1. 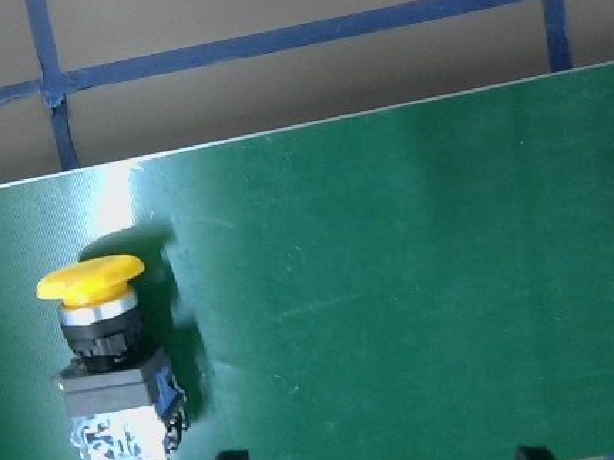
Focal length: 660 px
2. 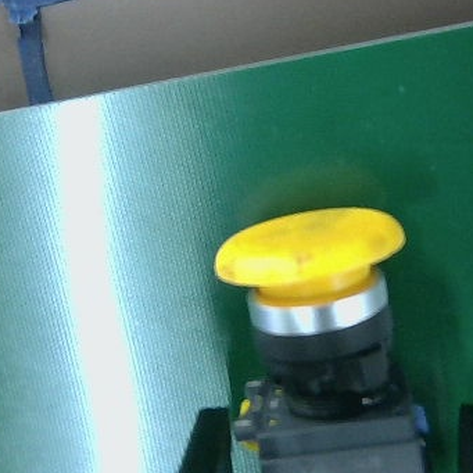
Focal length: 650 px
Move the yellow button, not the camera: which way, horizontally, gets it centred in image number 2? Left.
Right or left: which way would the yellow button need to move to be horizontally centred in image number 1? Right.
